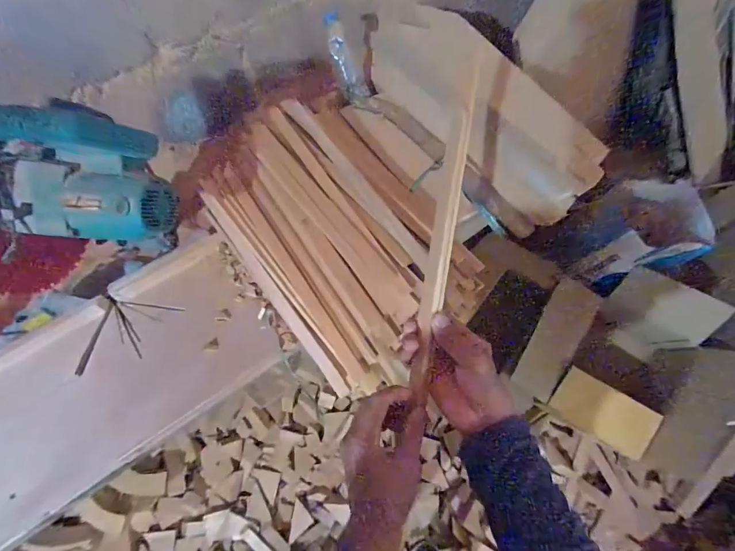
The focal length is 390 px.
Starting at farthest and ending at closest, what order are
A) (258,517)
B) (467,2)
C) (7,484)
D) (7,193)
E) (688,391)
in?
(258,517) → (688,391) → (467,2) → (7,484) → (7,193)

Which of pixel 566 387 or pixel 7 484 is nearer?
pixel 7 484

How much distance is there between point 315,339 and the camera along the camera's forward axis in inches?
27.07

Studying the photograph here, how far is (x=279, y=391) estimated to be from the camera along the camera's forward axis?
133.9 cm

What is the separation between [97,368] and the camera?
0.71 metres

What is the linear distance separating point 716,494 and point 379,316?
114.5 cm

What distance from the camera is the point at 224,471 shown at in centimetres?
127.4

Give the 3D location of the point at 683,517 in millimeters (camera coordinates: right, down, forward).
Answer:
(903, 693, 1108)

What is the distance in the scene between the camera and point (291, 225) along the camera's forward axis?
72.1 cm

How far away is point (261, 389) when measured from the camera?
1.33 m

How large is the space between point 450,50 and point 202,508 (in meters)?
1.51

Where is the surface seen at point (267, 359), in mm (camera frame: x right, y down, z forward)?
(-191, 161, 739)

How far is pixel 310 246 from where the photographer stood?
70.1 cm

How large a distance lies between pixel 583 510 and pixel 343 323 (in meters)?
1.17

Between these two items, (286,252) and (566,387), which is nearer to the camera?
(286,252)

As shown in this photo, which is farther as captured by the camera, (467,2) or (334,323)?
(467,2)

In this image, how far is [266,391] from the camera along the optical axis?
4.378 ft

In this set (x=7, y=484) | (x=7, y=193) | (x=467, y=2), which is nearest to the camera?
(x=7, y=193)

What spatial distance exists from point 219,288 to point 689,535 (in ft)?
4.68

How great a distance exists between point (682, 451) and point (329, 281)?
3.792 feet

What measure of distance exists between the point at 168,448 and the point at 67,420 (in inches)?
24.00

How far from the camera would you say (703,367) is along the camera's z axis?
1.05m

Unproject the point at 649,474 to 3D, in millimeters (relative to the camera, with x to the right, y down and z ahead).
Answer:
(849, 600, 1166)
